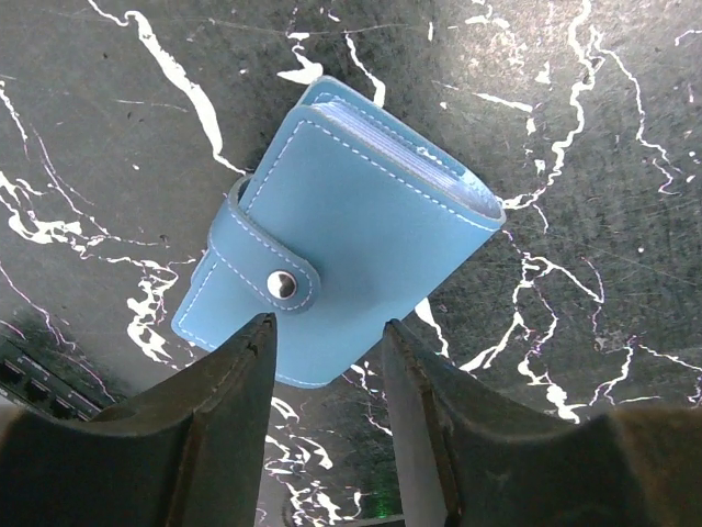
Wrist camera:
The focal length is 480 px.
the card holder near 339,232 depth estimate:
143 mm.
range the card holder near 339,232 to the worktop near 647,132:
100 mm.
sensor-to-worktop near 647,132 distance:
149 mm.
